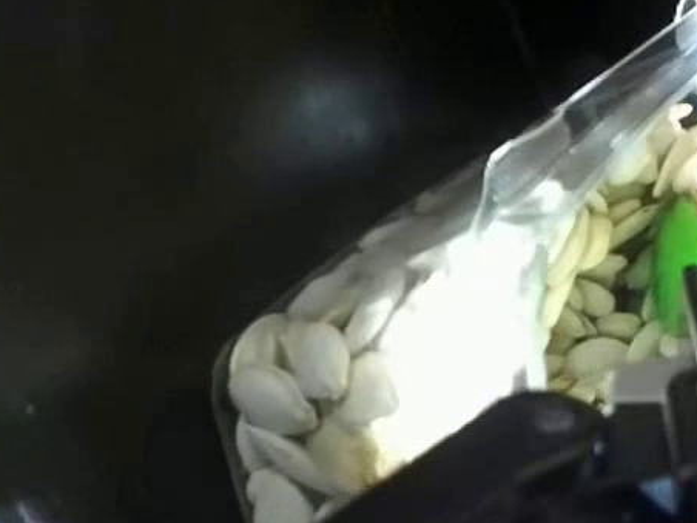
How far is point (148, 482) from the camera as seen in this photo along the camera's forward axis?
0.19 metres

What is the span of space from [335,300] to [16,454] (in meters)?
0.05

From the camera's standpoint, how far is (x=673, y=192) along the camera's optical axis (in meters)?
0.25

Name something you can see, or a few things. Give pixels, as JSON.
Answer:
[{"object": "spoon", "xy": [680, 261]}]

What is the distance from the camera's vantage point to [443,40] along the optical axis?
279 mm

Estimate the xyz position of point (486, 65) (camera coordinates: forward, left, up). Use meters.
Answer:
(0.297, -0.036, 0.052)

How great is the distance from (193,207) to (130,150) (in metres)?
0.02

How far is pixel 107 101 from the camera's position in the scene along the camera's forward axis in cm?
18.8

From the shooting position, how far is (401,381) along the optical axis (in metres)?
0.18

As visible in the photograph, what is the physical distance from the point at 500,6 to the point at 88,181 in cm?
15.9

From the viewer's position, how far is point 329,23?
23.8 centimetres

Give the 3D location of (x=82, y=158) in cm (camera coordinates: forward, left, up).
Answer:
(18.3, 4.0, 1.6)

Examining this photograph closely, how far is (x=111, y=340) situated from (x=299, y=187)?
5.6 cm

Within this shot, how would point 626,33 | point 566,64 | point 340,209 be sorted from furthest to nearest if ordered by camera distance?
point 566,64, point 626,33, point 340,209

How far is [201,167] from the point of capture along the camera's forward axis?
0.667 feet

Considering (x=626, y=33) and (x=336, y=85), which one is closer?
(x=336, y=85)

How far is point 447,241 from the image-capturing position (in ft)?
0.64

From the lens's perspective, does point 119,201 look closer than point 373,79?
Yes
